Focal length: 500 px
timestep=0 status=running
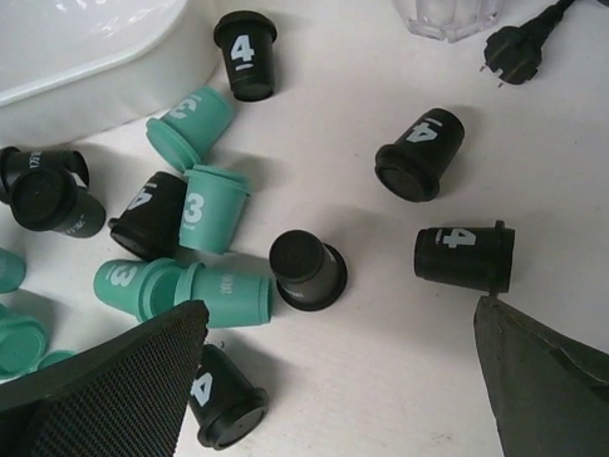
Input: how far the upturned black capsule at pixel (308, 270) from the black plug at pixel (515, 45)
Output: roughly 0.156 metres
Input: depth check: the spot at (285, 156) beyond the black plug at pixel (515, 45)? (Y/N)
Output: Y
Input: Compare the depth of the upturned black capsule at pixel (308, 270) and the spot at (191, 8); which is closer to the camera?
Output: the upturned black capsule at pixel (308, 270)
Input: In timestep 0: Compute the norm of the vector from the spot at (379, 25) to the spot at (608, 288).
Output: roughly 0.194 metres
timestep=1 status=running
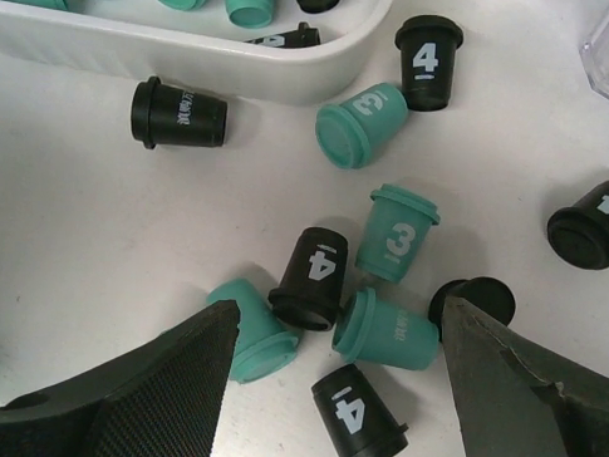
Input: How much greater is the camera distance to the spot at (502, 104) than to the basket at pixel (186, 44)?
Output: roughly 0.056 metres
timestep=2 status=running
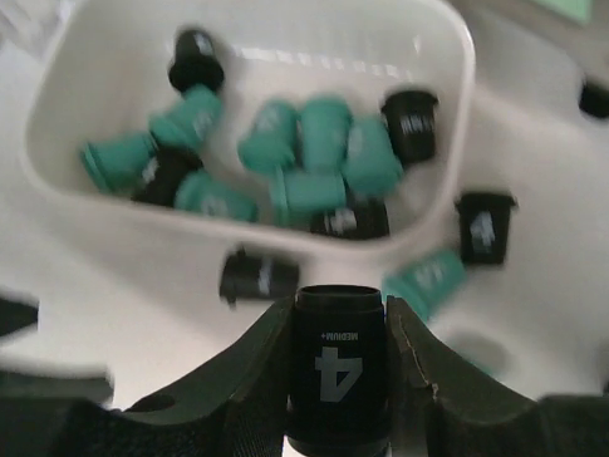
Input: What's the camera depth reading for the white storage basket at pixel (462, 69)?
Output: roughly 0.264 metres
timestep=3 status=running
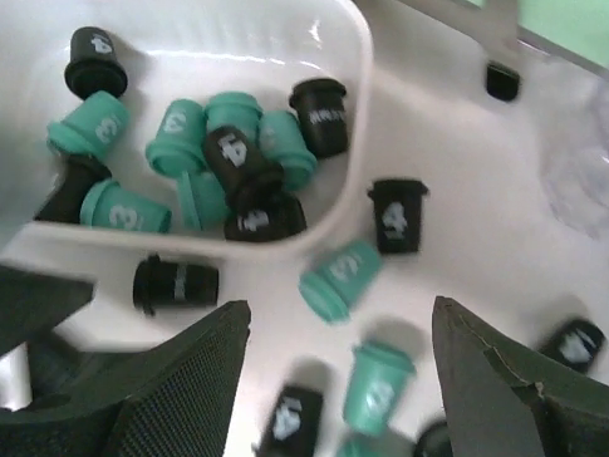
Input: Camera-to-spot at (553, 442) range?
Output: roughly 0.062 metres
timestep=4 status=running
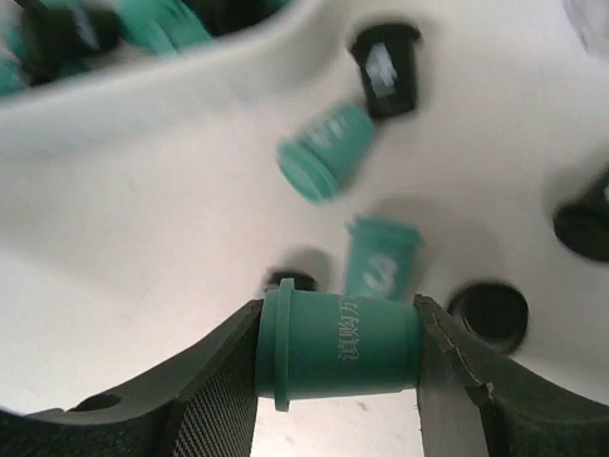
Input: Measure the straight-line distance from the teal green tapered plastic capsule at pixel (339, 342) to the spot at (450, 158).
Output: roughly 0.150 metres
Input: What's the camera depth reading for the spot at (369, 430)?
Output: roughly 0.221 metres
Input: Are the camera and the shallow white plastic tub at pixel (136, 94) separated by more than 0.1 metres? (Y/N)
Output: Y
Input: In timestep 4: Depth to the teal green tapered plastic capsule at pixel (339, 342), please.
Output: roughly 0.123 metres
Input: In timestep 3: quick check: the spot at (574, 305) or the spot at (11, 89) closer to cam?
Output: the spot at (574, 305)
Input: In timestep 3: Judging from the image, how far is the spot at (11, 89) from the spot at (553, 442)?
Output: roughly 0.380 metres
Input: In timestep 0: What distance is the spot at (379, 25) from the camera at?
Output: roughly 0.297 metres
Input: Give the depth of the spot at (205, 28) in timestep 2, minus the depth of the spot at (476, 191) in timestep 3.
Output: 0.050 metres
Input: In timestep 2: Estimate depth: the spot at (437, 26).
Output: roughly 0.290 metres
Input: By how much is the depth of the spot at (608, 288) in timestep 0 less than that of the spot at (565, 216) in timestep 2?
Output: 0.068 metres
